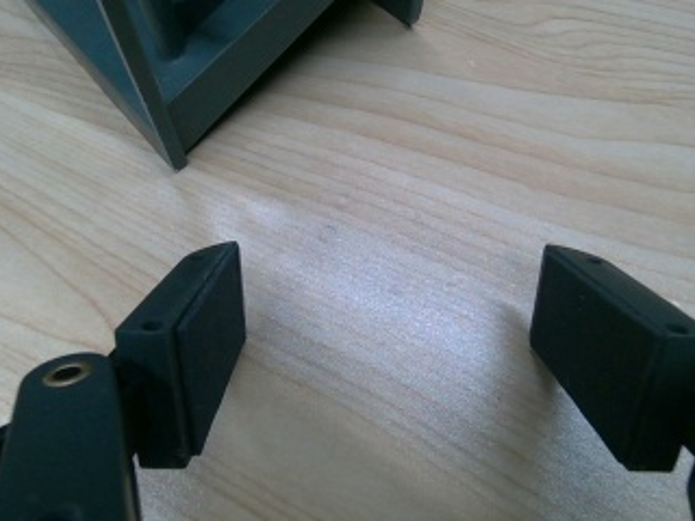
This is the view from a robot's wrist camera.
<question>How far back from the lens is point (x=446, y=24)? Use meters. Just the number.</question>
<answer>0.158</answer>
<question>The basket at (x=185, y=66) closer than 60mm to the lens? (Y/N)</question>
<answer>N</answer>
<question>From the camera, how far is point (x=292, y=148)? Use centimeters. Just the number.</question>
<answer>13.2</answer>
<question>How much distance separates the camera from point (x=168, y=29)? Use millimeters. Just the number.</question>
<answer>116</answer>
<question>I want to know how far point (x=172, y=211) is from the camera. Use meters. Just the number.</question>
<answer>0.122</answer>
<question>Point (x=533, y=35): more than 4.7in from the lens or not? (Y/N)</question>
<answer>Y</answer>
